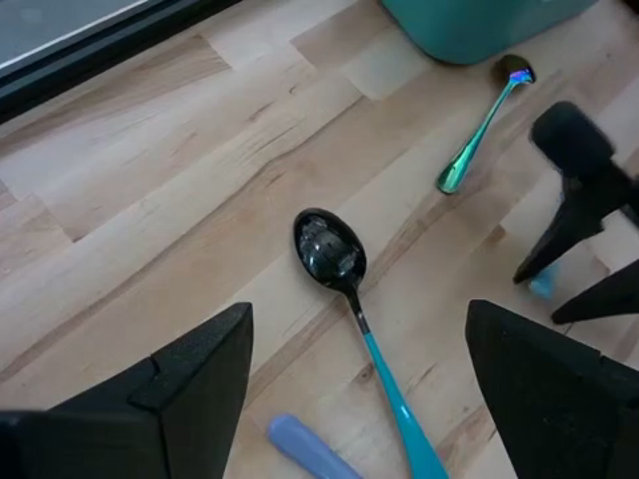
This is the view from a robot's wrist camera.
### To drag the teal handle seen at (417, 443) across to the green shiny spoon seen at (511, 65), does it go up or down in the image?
up

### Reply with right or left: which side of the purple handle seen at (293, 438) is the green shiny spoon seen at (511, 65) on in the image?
right

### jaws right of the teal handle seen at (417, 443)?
No.

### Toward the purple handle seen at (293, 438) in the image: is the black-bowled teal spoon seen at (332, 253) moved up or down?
down

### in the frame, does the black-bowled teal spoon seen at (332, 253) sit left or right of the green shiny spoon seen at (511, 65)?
left

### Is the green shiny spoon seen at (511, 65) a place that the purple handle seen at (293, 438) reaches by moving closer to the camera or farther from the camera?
farther

